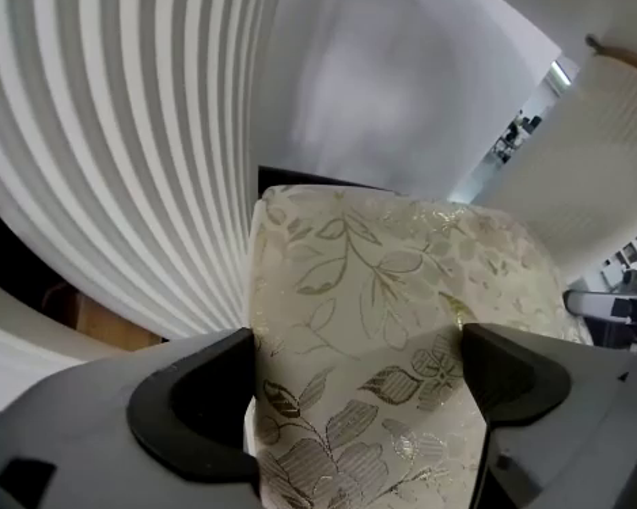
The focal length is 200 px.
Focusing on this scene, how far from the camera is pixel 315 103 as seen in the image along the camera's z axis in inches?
16.76

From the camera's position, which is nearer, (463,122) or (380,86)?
(380,86)

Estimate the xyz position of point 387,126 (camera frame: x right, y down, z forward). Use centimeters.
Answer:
(17.7, -34.7, 46.8)

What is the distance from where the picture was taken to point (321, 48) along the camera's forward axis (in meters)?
0.315

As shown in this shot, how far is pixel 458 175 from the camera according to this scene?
1.961ft

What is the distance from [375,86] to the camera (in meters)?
0.380

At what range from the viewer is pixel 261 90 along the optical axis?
0.398 meters

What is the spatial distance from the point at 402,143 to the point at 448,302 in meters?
0.566

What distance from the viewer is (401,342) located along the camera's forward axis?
0.307 ft

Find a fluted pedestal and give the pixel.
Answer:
(124, 128)

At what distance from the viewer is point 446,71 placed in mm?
319

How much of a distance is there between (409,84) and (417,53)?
79mm

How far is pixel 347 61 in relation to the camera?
0.337m

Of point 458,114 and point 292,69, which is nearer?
point 292,69

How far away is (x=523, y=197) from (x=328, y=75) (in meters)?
0.480

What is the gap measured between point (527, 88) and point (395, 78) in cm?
44.7

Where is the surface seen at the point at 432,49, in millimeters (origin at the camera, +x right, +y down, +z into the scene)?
(237, -467, 282)

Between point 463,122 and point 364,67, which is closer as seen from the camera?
point 364,67
